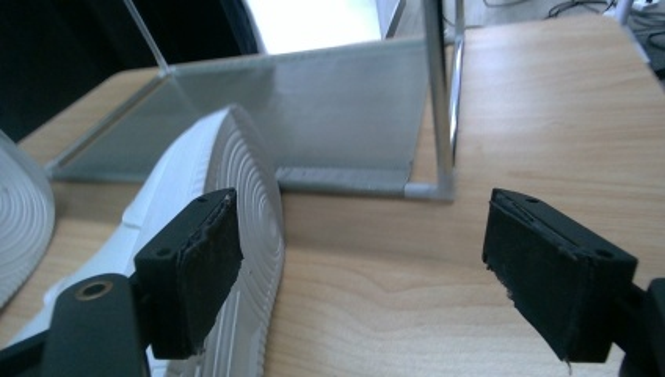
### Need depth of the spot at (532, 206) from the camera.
~83 mm.

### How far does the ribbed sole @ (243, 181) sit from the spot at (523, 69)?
~305 mm.

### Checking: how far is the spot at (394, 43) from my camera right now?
~446 mm.

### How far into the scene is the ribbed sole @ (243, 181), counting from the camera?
~200 mm.

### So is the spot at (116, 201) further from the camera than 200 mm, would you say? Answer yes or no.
Yes.

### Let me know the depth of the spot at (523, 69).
~341 mm.

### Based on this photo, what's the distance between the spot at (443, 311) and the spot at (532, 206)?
~129 mm.

